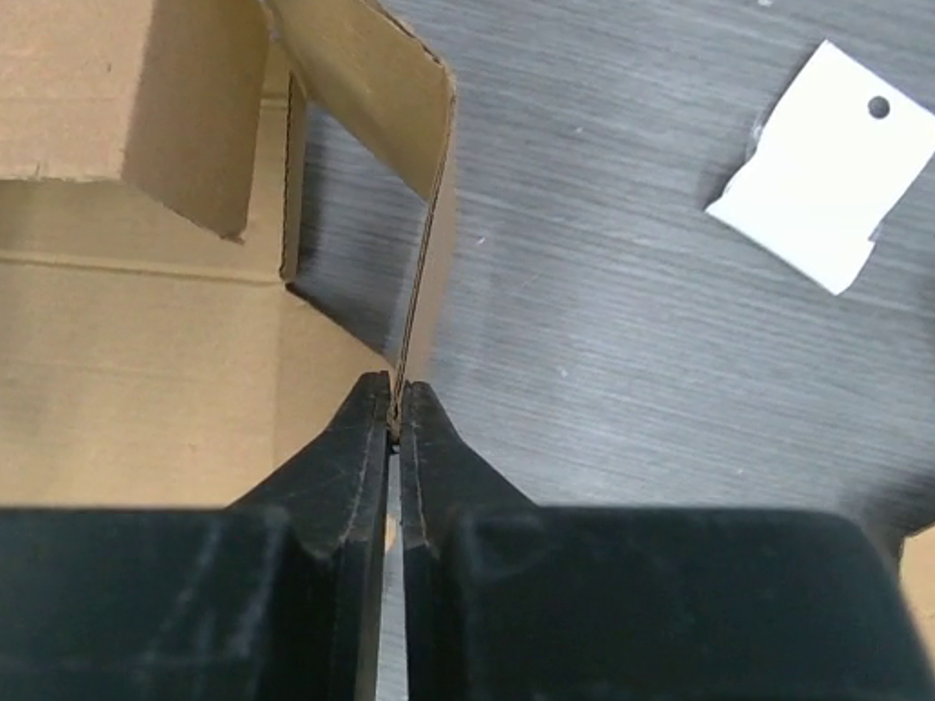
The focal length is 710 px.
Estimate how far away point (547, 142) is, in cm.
23.9
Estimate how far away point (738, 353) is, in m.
0.242
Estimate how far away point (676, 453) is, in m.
0.244
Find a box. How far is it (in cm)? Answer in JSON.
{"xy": [73, 97], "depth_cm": 11.9}
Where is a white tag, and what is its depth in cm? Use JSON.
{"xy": [845, 146], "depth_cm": 23.4}
